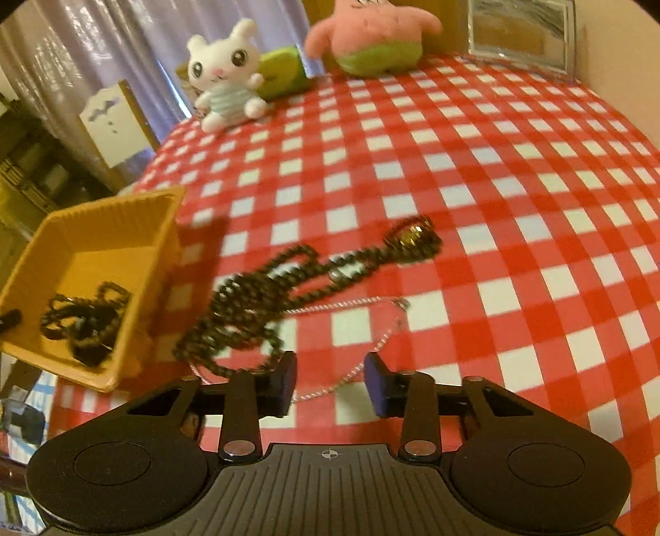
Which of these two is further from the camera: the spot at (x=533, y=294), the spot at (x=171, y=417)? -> the spot at (x=533, y=294)
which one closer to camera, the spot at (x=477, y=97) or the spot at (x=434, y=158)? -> the spot at (x=434, y=158)
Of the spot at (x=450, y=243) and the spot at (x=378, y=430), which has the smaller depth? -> the spot at (x=378, y=430)
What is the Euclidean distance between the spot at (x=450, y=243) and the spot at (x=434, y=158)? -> 11.9 cm
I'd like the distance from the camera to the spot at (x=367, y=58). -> 40.5 cm
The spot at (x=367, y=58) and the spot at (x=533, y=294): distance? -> 44.4 cm
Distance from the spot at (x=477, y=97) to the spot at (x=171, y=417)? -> 48.8 cm
